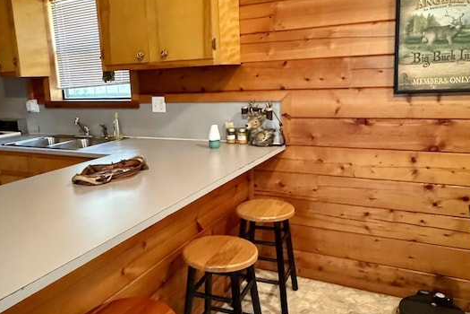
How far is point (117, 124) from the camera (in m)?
3.112
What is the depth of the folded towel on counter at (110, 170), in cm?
179.9
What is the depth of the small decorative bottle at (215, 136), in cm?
245.9
